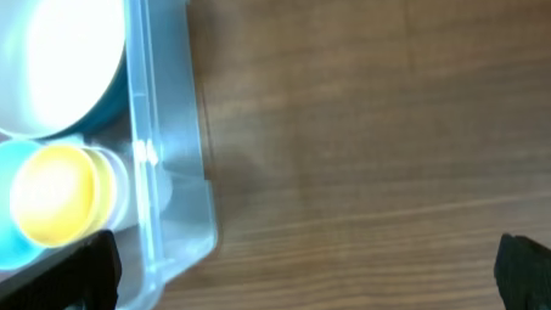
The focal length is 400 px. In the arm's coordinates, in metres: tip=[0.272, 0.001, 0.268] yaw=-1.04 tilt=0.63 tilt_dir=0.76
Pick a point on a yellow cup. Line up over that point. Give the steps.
Yellow cup: at (62, 191)
Going straight down, the gripper lands at: (369, 197)
Offset right in the picture: about -0.224 m
Offset up in the picture: about 0.006 m
Picture right, in the arm's axes = (cos(yaw), sin(yaw)) = (cos(-1.04), sin(-1.04)) = (0.506, -0.862)
Picture up, in the arm's axes = (-sin(yaw), cos(yaw)) = (0.862, 0.506)
Move = offset right * picture right + offset up * picture up = -0.224 * (0.506, -0.862) + 0.006 * (0.862, 0.506) = (-0.108, 0.196) m
Goal = tip + move = (0.272, 0.001) + (-0.108, 0.196) = (0.164, 0.197) m
Length of the move = sqrt((-0.108)^2 + 0.196^2) = 0.224 m
Lined up before moving (within 0.02 m)? 0.224 >= 0.02, so no
